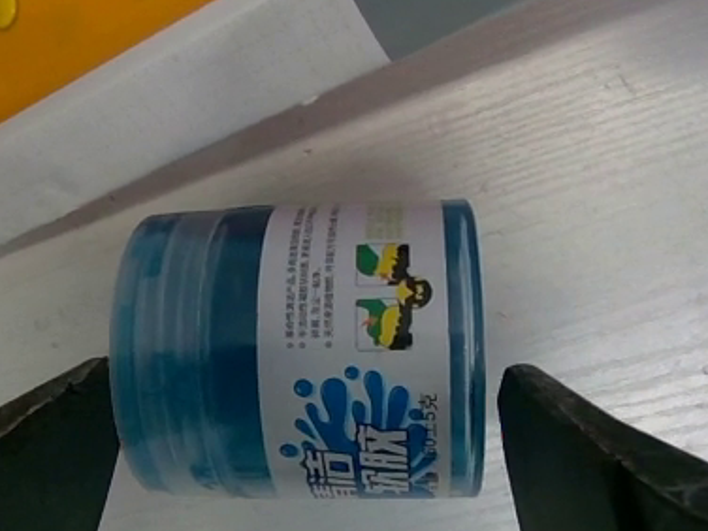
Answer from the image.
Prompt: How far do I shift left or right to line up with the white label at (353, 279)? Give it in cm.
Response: 0.8 cm to the right

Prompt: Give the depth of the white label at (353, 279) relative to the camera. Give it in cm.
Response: 13.5 cm

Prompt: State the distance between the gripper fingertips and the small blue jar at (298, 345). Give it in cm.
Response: 1.8 cm

